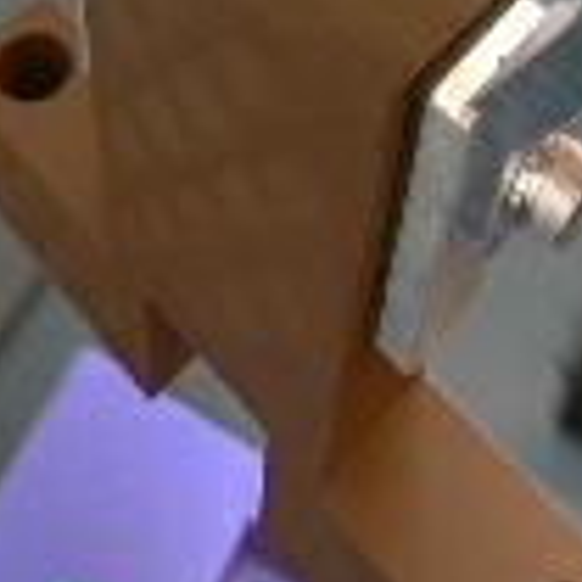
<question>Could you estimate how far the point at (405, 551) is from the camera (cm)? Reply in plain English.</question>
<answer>Maybe 16.6 cm.</answer>
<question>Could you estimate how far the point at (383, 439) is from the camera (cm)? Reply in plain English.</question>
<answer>Maybe 17.7 cm.</answer>
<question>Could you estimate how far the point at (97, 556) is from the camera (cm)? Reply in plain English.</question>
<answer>Maybe 34.9 cm.</answer>
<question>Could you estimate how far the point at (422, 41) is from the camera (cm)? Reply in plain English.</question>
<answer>Maybe 11.6 cm.</answer>
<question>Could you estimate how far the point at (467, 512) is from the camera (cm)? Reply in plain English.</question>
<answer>Maybe 17.1 cm.</answer>
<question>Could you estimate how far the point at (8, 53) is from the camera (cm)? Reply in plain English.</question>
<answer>Maybe 22.3 cm.</answer>
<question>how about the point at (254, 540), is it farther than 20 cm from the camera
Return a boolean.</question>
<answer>true</answer>
